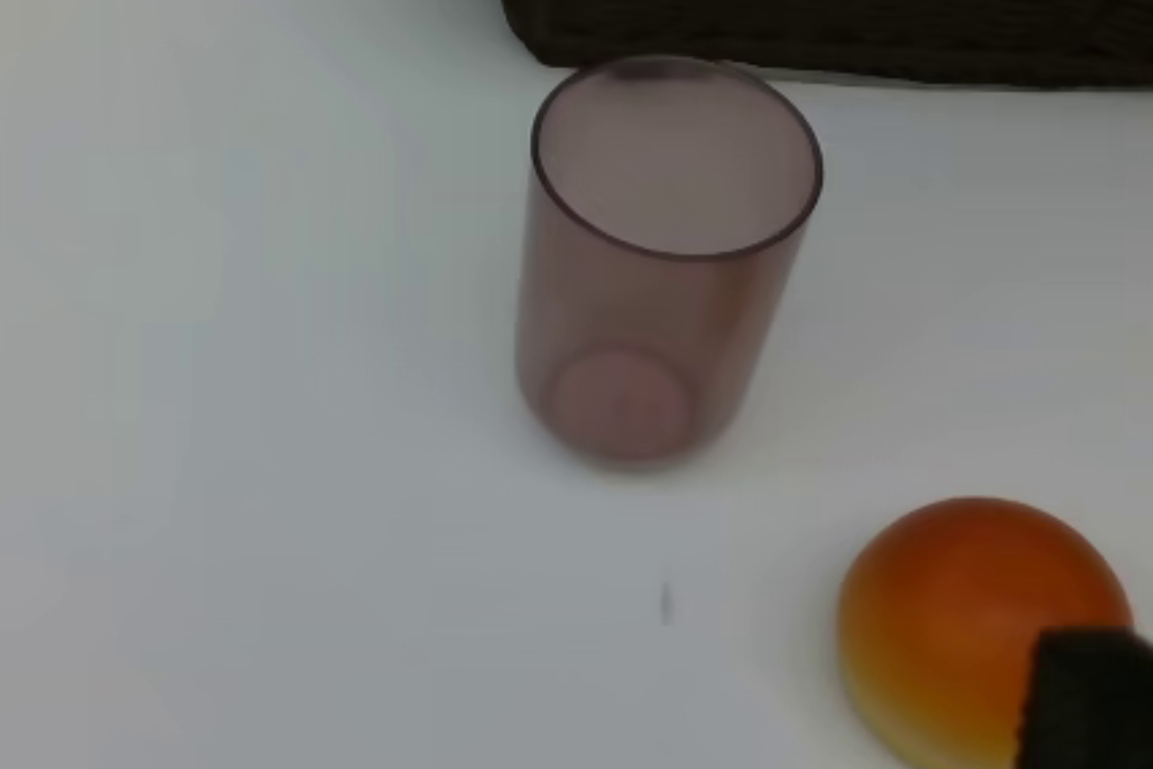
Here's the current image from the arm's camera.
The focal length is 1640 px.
Question: I need the width of the cup.
Answer: approx. 64 mm

Question: Where along the depth axis is the cup, counting from the camera?
Answer: approx. 437 mm

Question: How long do you think the cup is?
Answer: approx. 110 mm

